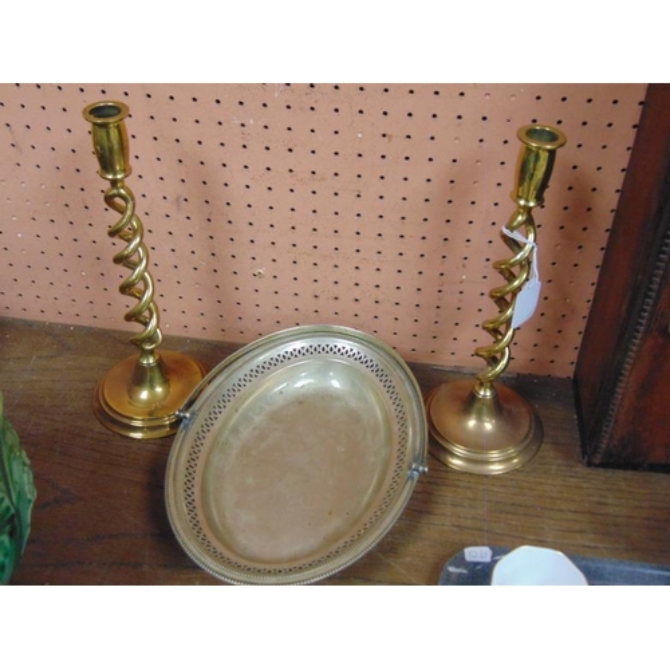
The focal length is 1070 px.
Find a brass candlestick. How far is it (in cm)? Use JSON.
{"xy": [491, 404], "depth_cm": 94.3}
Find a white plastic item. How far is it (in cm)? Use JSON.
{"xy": [536, 568], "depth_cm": 83.6}
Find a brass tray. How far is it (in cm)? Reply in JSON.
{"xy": [296, 457], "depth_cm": 90.5}
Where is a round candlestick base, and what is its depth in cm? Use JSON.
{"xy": [481, 428], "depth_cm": 94.1}
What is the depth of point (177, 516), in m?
0.842
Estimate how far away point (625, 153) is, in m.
0.861
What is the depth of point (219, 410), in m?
0.926
